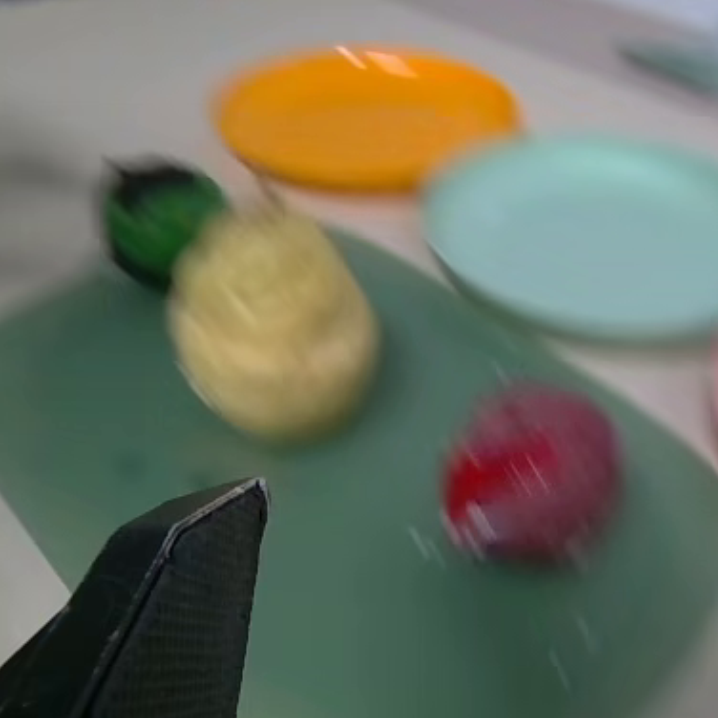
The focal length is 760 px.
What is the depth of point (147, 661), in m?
0.065
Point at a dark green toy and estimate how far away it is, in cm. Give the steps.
Location: (157, 203)
Opposite edges: (113, 261), (184, 166)
Size in the image = sqrt((184 - 113)^2 + (261 - 166)^2) = 119 px
Real size ≈ 5.3 cm
Distance from the camera = focal length * real size / size in the image = 760 * 5.3 / 119 = 33.8 cm
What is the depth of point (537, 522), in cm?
22.9
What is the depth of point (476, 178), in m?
0.439
